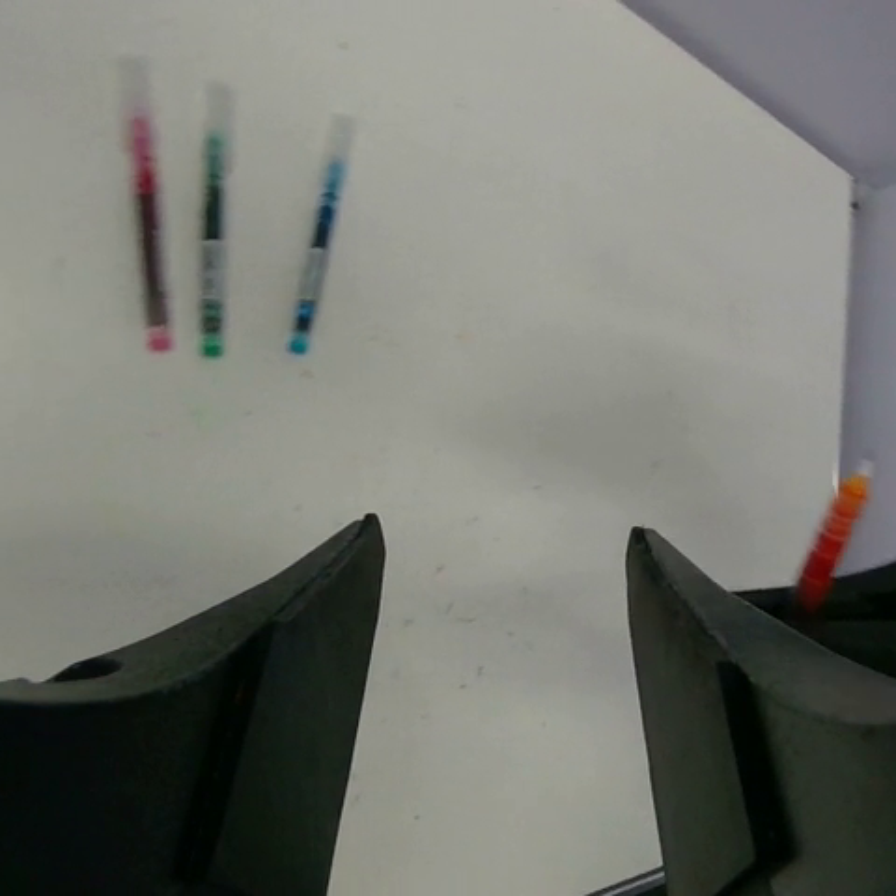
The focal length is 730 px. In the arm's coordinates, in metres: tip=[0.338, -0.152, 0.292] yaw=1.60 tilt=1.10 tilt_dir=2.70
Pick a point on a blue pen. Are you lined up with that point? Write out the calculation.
Blue pen: at (344, 126)
Going straight down, the gripper lands at: (151, 501)
Error right in the picture ≈ 0.094 m
Error up in the picture ≈ 0.219 m
Picture right, in the arm's axes = (cos(yaw), sin(yaw)) = (cos(1.60), sin(1.60)) = (-0.029, 1.000)
Picture up, in the arm's axes = (-sin(yaw), cos(yaw)) = (-1.000, -0.029)
Move = error right · picture right + error up · picture up = 0.094 · (-0.029, 1.000) + 0.219 · (-1.000, -0.029) = (-0.222, 0.088) m
Goal = tip + move = (0.338, -0.152) + (-0.222, 0.088) = (0.116, -0.064) m
Distance to move = √((-0.222)² + 0.088²) = 0.239 m
Lined up (within 0.02 m)? 0.239 ≥ 0.02, so no
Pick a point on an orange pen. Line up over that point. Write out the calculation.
Orange pen: at (850, 499)
Going straight down, the gripper lands at: (151, 501)
Error right in the picture ≈ 0.119 m
Error up in the picture ≈ 0.008 m
Picture right, in the arm's axes = (cos(yaw), sin(yaw)) = (cos(1.60), sin(1.60)) = (-0.029, 1.000)
Picture up, in the arm's axes = (-sin(yaw), cos(yaw)) = (-1.000, -0.029)
Move = error right · picture right + error up · picture up = 0.119 · (-0.029, 1.000) + 0.008 · (-1.000, -0.029) = (-0.011, 0.119) m
Goal = tip + move = (0.338, -0.152) + (-0.011, 0.119) = (0.327, -0.033) m
Distance to move = √((-0.011)² + 0.119²) = 0.120 m
Lined up to begin with (within 0.02 m)? 0.120 ≥ 0.02, so no
